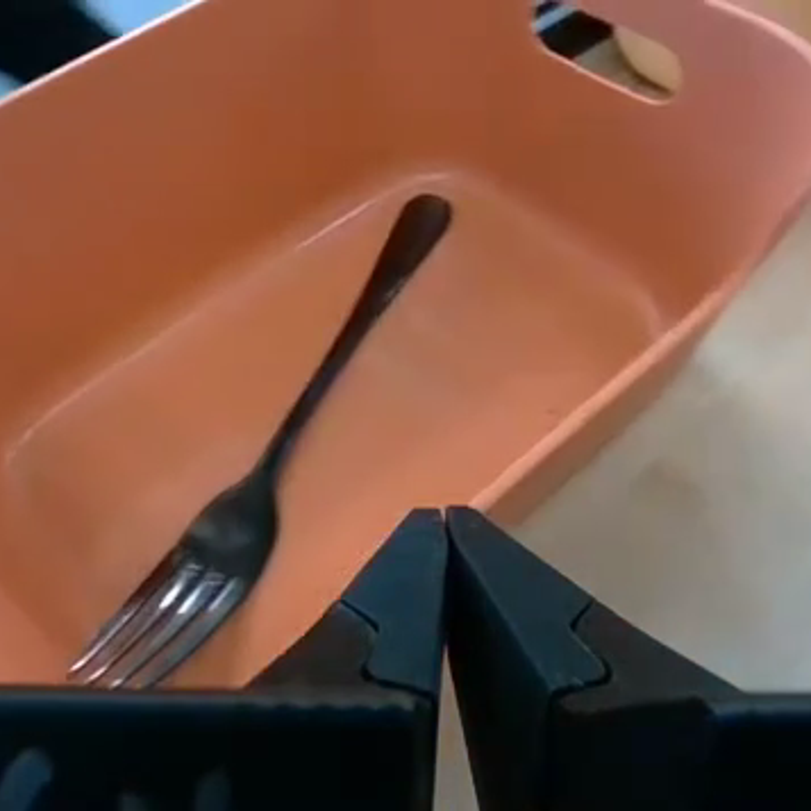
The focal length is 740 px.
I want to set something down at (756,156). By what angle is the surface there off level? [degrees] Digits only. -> 83
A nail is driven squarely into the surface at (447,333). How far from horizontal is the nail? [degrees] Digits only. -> 90
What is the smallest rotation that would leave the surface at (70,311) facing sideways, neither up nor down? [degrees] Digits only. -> 9
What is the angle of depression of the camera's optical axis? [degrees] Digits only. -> 56
